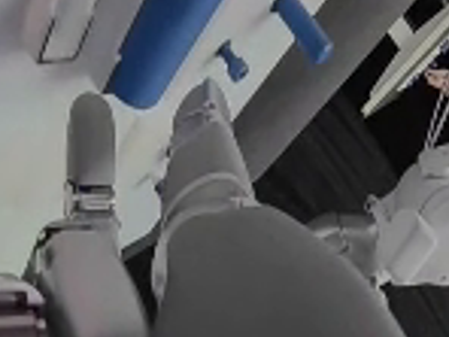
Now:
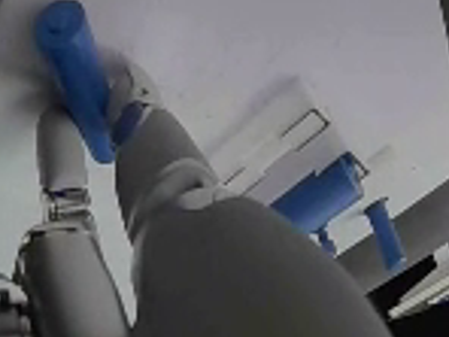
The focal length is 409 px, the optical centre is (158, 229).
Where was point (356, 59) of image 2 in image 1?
out of view
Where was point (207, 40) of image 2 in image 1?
out of view
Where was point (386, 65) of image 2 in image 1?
out of view
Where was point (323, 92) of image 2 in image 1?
out of view
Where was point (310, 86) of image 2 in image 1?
out of view
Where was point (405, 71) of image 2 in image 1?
out of view
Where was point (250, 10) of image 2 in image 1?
out of view
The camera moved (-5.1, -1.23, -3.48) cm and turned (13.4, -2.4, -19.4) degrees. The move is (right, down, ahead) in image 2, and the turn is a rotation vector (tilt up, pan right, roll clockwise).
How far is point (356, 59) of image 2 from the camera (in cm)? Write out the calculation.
In image 1: out of view, so can't triangulate
Depth by eye ≈ 16.0 cm
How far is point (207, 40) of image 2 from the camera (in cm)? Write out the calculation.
In image 1: out of view, so can't triangulate
Depth by eye ≈ 13.2 cm
